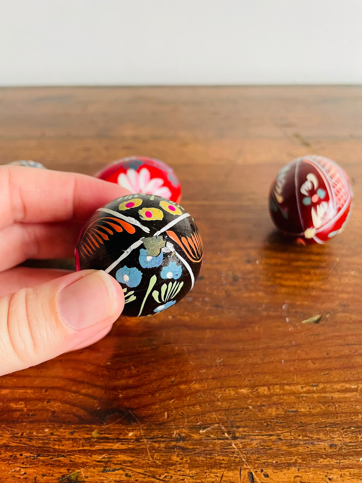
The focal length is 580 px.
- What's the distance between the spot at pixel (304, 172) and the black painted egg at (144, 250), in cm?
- 7.9 centimeters
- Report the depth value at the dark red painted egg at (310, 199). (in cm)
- 22.0 centimeters
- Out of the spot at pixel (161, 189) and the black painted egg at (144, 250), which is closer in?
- the black painted egg at (144, 250)
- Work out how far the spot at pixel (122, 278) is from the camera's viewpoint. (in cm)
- 17.8 centimeters
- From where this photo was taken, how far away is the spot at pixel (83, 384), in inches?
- 7.4 inches
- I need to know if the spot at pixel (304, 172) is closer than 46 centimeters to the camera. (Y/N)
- Y
